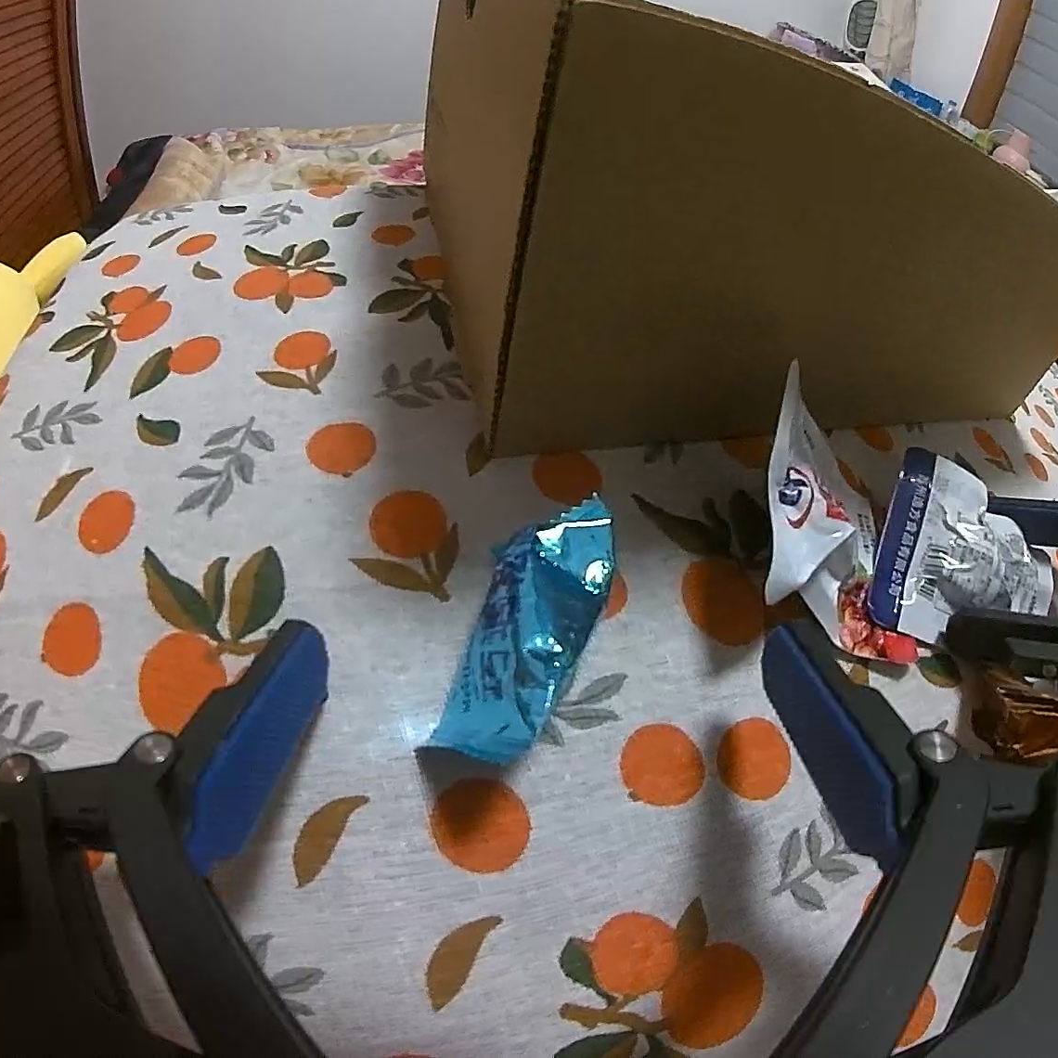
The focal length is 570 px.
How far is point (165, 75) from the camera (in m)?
1.211
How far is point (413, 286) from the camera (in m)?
0.217
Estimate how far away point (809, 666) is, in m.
0.092
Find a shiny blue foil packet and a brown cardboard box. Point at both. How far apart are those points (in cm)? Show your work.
Shiny blue foil packet: pixel (551, 578), depth ~ 11.5 cm
Brown cardboard box: pixel (670, 205), depth ~ 11.0 cm
Difference in the image plane ~ 8.2 cm
Depth difference = 11.5 - 11.0 = 0.5 cm
Straight-line distance = sqrt(difference in the image plane**2 + depth difference**2) = sqrt(8.2**2 + 0.5**2) = 8.2 cm
